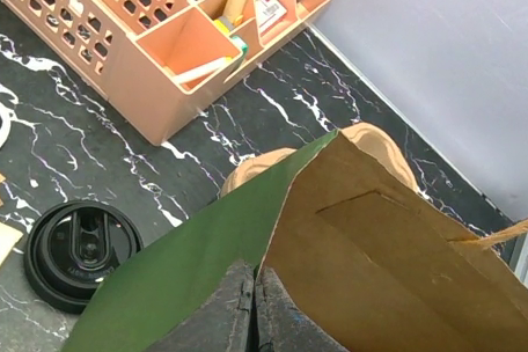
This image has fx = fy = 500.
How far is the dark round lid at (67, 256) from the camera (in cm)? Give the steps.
True span ~ 8.4 cm
Edge pixels: (35, 291), (113, 209)
Span in the image = sqrt((113 - 35)**2 + (291 - 209)**2) = 113 px
Depth = focal length * true span / span in the image = 500 * 8.4 / 113 = 37.2 cm
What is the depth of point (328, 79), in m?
0.64
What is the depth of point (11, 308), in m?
0.37
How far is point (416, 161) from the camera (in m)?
0.65
